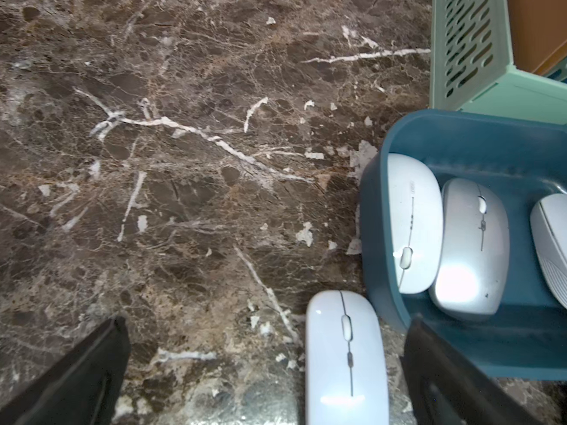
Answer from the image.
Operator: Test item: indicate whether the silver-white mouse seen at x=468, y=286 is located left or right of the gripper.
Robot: right
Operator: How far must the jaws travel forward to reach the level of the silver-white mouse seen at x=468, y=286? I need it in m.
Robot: 0.098
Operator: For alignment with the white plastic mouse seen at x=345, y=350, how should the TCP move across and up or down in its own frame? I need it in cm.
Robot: 5.7 right, 10.7 down
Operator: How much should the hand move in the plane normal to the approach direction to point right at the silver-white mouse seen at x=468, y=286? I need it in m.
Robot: 0.158 right, 0.087 down
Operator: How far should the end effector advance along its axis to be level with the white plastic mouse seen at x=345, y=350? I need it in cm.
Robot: 6.3
